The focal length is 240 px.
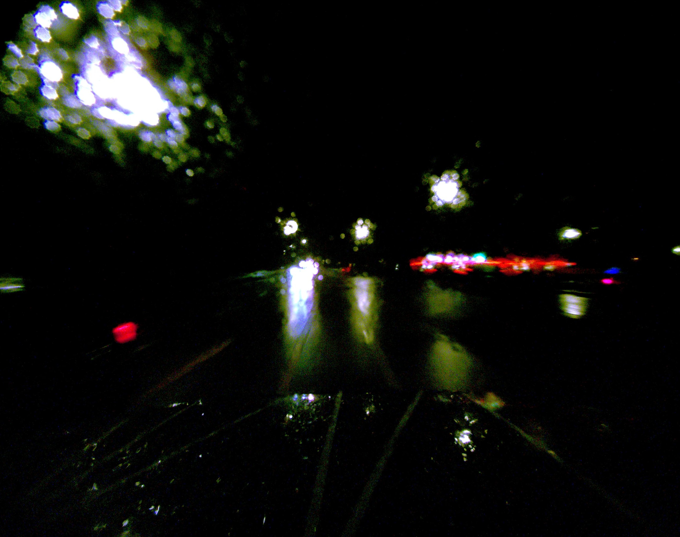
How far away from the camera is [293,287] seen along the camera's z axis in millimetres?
20163

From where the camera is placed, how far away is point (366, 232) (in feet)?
157

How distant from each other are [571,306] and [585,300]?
8.45 feet

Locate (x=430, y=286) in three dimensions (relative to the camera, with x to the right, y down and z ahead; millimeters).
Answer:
(7518, 1270, 20196)

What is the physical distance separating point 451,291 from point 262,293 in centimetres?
1298

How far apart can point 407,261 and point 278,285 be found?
22.4 meters

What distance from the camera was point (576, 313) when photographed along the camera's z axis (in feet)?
27.5

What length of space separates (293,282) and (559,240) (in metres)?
22.9

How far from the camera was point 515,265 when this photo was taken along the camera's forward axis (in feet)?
158

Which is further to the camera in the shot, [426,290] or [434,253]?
[434,253]

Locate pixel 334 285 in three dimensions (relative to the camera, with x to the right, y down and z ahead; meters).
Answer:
(-0.57, 1.28, 21.03)

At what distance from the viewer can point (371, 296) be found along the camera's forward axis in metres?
13.4

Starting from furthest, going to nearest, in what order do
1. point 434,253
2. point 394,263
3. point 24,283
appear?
1. point 394,263
2. point 434,253
3. point 24,283

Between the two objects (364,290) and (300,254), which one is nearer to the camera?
(364,290)

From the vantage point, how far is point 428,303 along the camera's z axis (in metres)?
10.8

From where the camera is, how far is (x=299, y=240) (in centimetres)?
6630

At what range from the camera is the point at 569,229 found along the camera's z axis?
15831 millimetres

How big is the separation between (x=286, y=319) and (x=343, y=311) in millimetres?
2266

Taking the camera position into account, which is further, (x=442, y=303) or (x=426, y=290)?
(x=426, y=290)

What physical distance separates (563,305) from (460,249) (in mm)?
16993

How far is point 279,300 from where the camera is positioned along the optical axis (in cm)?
1296

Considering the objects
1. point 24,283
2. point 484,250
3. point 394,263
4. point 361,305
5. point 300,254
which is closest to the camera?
point 361,305

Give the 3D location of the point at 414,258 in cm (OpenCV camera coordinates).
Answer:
(1257, -208, 4105)
